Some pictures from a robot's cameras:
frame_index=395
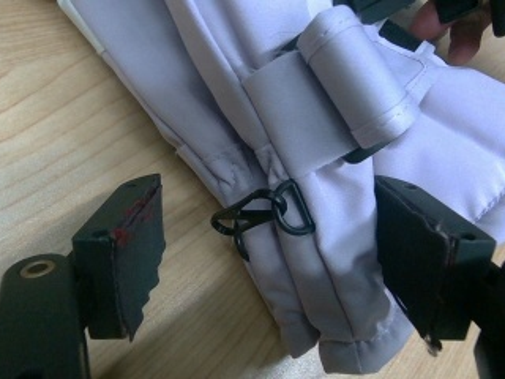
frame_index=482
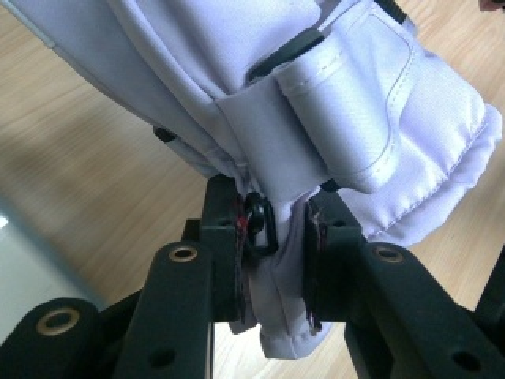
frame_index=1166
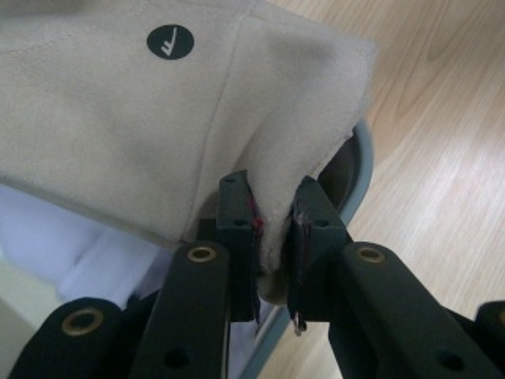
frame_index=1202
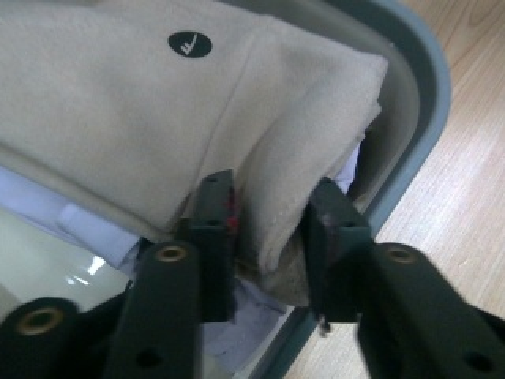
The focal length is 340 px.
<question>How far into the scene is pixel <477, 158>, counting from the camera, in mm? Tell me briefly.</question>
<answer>195 millimeters from the camera.</answer>
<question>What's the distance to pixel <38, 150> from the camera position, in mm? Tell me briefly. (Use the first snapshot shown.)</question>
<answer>Estimated at 100 millimeters.</answer>
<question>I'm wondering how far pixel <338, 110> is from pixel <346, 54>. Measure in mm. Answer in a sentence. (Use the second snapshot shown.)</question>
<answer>My estimate is 12 millimeters.</answer>
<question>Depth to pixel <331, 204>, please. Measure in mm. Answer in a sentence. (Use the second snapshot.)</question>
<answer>It's 87 millimeters away.</answer>
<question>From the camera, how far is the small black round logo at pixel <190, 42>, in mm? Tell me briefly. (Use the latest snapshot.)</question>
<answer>About 115 millimeters.</answer>
